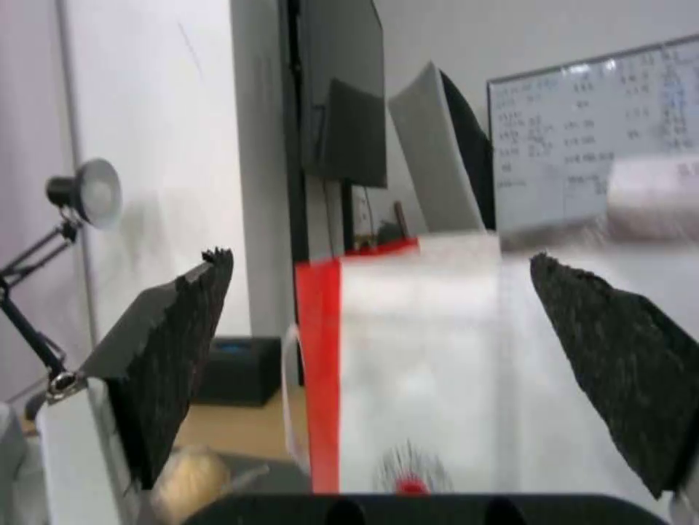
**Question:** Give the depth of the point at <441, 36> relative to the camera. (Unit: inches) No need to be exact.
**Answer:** 119 inches.

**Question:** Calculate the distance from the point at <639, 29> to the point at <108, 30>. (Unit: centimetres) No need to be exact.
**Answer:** 324 centimetres.

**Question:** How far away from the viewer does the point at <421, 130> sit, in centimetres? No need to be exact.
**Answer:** 176 centimetres.

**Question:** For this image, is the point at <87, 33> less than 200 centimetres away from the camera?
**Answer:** Yep.

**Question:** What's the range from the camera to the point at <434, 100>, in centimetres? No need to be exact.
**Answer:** 158 centimetres.

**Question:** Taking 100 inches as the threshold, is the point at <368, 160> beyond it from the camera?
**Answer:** Nope.

